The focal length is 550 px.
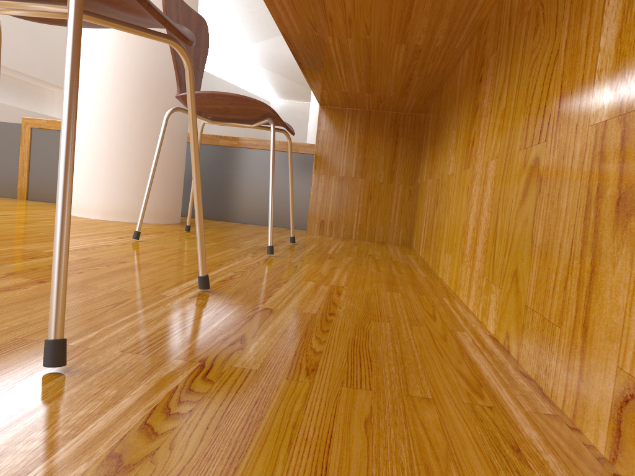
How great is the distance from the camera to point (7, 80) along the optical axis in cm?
425

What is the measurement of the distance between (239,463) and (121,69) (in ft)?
6.32

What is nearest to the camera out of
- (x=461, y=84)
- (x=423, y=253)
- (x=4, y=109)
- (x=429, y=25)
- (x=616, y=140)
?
(x=616, y=140)

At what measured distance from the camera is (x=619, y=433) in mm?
377

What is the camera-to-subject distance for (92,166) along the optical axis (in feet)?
6.62

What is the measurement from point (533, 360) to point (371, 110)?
1869 millimetres

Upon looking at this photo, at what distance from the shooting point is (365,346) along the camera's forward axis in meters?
0.63

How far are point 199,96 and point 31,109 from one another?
3.83m

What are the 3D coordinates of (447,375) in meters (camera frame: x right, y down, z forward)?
(0.13, 0.14, 0.55)

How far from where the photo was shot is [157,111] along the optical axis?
2.04 meters

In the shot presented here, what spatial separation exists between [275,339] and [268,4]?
800mm

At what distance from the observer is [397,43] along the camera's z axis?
133 cm

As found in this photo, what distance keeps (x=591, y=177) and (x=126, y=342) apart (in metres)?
0.46

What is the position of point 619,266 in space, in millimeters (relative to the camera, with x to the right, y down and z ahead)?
(222, 21, 405)

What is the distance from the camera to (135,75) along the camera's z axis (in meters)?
1.99

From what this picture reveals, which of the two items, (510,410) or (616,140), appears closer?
(616,140)

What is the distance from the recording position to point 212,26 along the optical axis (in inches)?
315

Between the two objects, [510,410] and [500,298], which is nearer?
[510,410]

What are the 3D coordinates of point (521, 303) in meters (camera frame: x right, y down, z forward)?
(0.24, 0.08, 0.64)

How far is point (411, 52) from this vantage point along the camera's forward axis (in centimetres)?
140

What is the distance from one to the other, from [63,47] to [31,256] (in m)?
4.20

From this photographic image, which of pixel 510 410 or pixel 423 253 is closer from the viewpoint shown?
pixel 510 410

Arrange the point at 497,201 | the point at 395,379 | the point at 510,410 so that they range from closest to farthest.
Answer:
the point at 510,410 < the point at 395,379 < the point at 497,201
